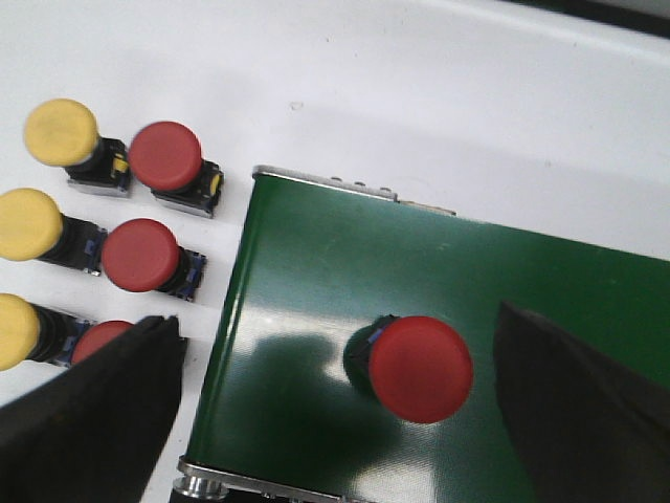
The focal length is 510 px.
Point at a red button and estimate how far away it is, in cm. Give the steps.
Location: (420, 367)
Edge pixels: (420, 316), (420, 422)
Span in pixels = 422 - 316 = 106 px
Actual span ≈ 3.6 cm
Distance from the camera = focal length · actual span / span in pixels = 510 · 3.6 / 106 = 17.3 cm
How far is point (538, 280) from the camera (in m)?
0.270
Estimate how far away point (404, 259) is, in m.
0.270
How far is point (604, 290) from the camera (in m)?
0.269
